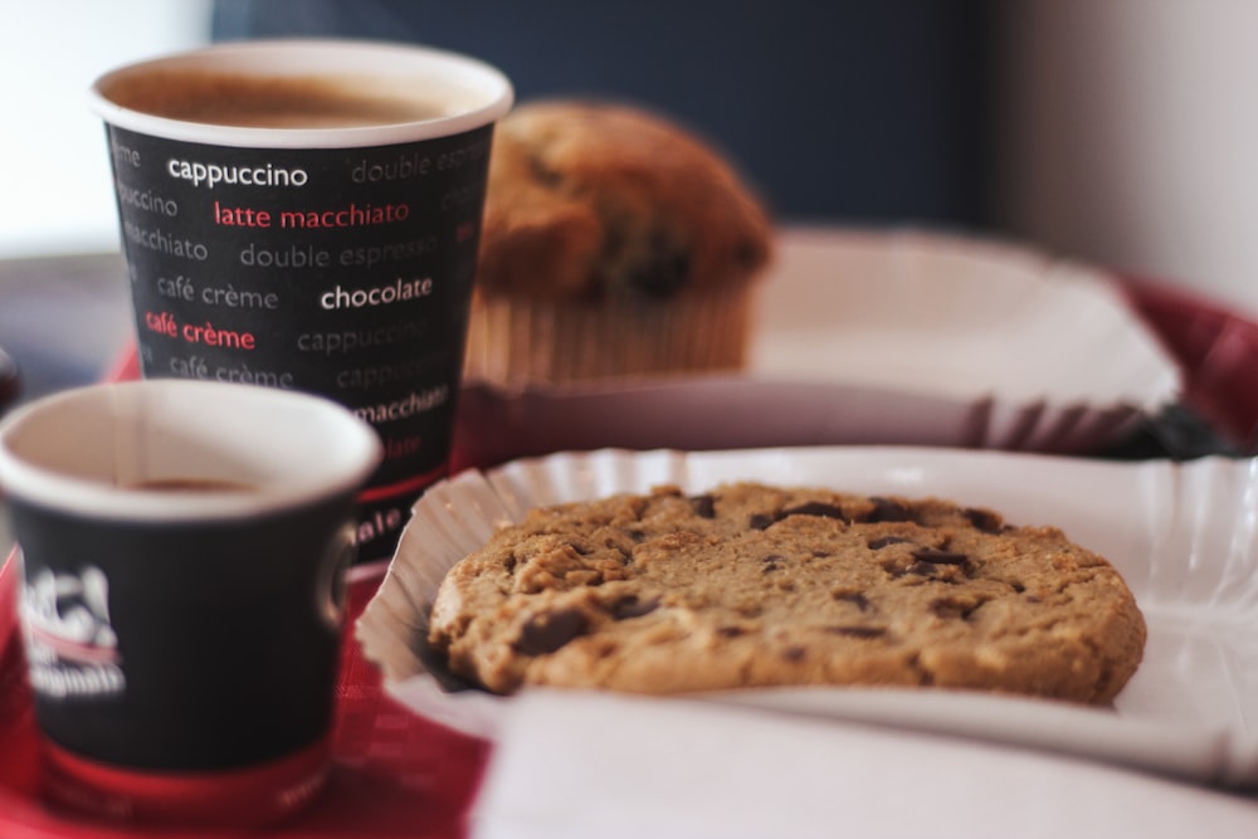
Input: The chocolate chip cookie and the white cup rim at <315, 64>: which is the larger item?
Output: the chocolate chip cookie
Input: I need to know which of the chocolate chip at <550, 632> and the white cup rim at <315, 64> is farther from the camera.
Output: the white cup rim
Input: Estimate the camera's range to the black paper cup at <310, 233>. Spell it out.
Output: thirty-two centimetres
